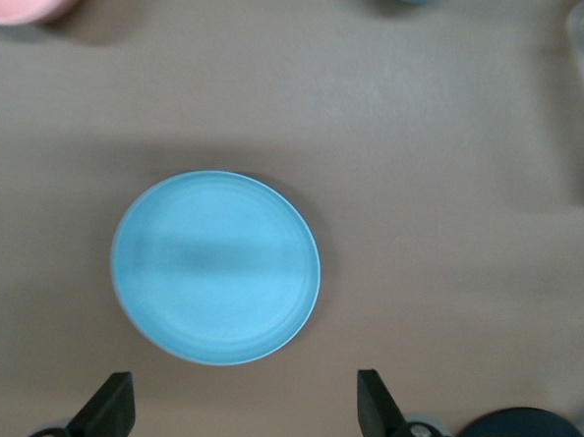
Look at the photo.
### In which direction, left or right, would the pink plate at (x=10, y=17) need to slide to be horizontally centred in this wrist-camera image?
right

### Which sideways direction, as seen in the image, moves the gripper away from the blue plate at (x=215, y=259)?
right

